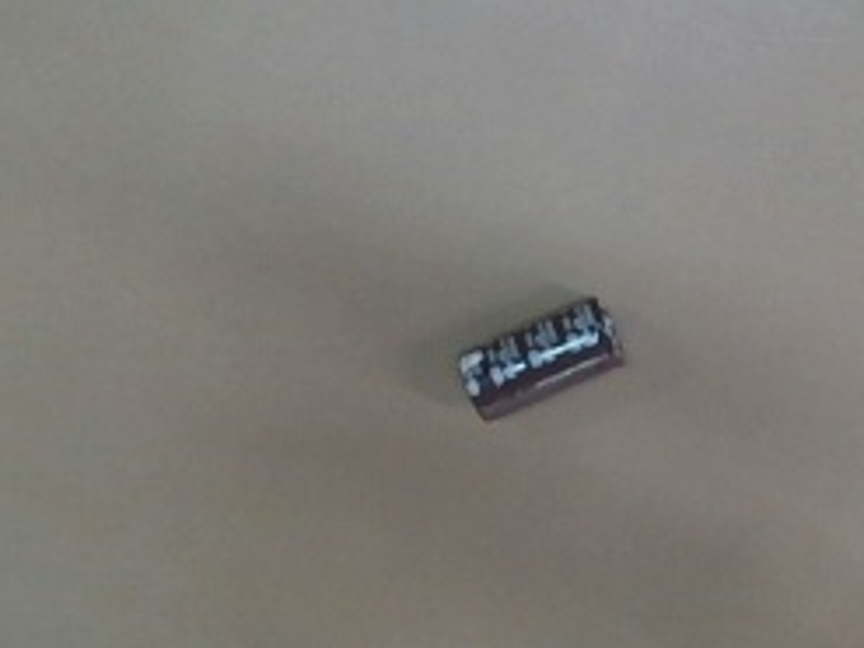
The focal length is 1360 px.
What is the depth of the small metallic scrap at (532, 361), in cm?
53.2
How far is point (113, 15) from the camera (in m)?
0.539
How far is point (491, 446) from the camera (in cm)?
56.5
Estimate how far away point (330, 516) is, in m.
0.571
